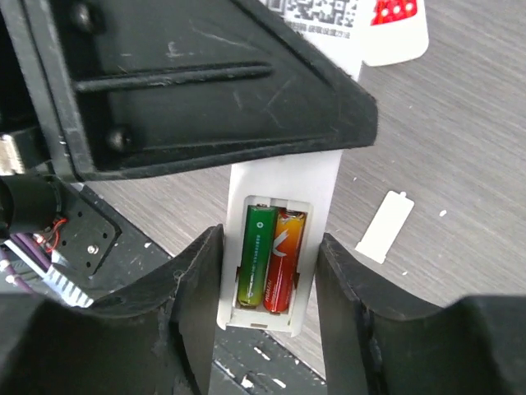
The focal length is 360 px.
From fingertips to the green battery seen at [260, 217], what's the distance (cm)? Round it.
roughly 3 centimeters
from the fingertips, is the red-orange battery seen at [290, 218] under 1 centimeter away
no
